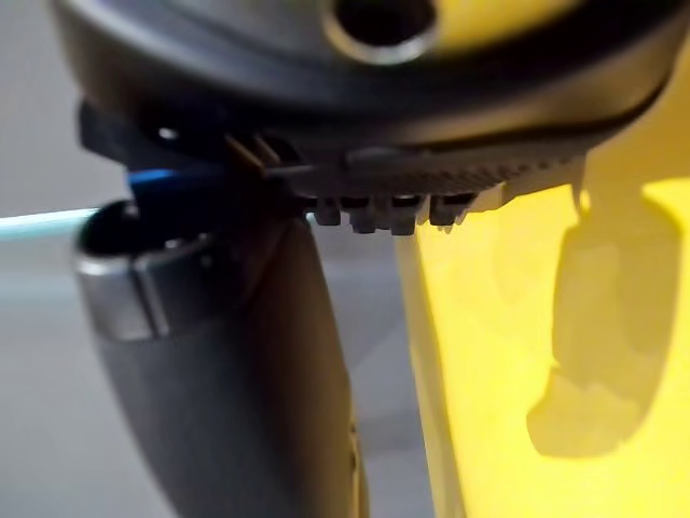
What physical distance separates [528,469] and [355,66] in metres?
0.119

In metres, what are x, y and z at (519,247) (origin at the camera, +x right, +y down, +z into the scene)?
(0.053, -0.005, 0.104)

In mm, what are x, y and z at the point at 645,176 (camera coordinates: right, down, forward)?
(69, -21, 76)

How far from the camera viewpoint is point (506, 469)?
0.303 ft

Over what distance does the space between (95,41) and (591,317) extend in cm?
12.1

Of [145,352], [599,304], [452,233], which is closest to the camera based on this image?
[145,352]

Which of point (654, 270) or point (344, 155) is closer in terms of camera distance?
point (344, 155)

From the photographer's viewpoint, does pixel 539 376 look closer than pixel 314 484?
No

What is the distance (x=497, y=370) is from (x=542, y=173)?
0.070m

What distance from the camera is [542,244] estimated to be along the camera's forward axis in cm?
9.6

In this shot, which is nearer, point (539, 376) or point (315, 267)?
point (315, 267)

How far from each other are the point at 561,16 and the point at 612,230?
0.194 ft

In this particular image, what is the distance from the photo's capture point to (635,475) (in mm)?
86

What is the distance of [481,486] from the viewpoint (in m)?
0.105

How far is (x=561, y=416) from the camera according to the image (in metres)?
0.099

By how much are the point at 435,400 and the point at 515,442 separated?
0.083 m

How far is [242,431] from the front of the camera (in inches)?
2.08

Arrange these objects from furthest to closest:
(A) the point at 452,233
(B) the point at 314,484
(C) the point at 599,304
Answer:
(A) the point at 452,233 → (C) the point at 599,304 → (B) the point at 314,484

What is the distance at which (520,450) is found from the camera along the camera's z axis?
0.094 m

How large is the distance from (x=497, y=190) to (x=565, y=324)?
0.164 ft

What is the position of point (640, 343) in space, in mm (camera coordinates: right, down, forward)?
(75, 21, 85)

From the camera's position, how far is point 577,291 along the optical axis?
9.3cm

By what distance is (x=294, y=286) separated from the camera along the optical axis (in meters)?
0.060
